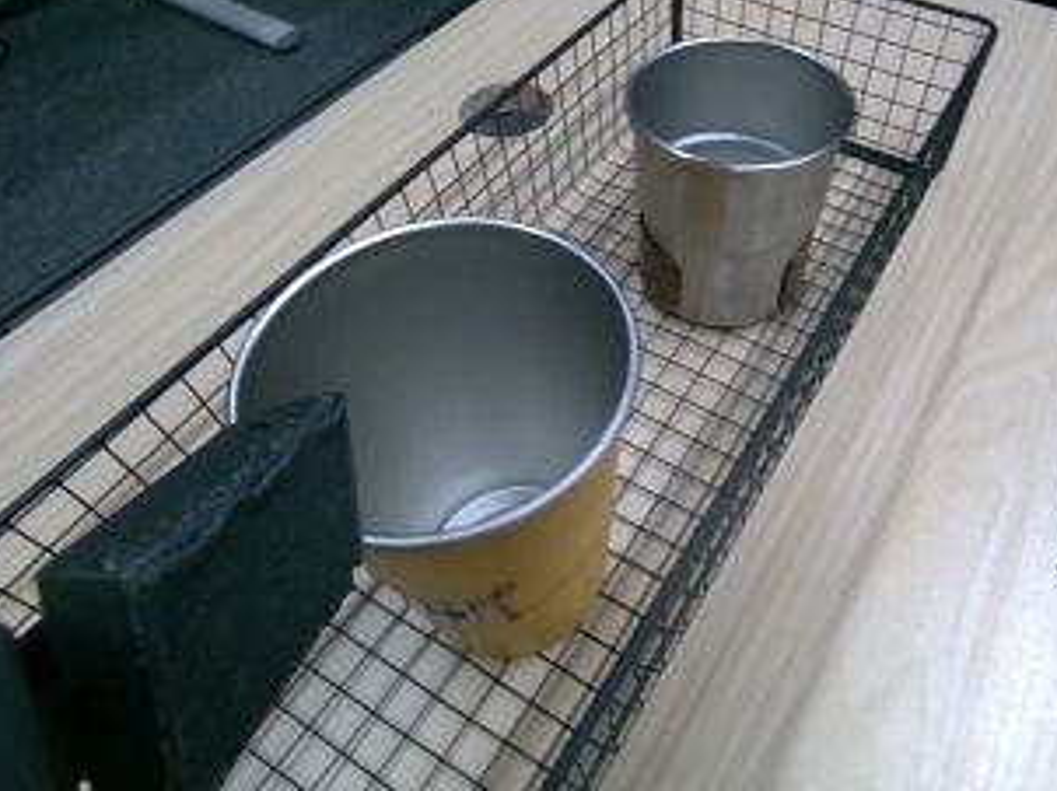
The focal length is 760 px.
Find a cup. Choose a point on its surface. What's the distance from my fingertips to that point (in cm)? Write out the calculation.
Where the fingertips would meet: at (708, 421), depth ≈ 11.4 cm
Cup: at (740, 103), depth ≈ 29.4 cm
Forward = object depth − fingertip depth = 29.4 − 11.4 = 18.0 cm
Right of the fingertips ≈ 2.8 cm
Down from the fingertips ≈ -11.1 cm
Total distance = √(forward² + right² + down²) = √(18.0² + 2.8² + (-11.1)²) = 21.3 cm
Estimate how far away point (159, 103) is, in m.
1.561
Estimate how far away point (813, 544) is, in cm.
25.5
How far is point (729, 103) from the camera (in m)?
0.295
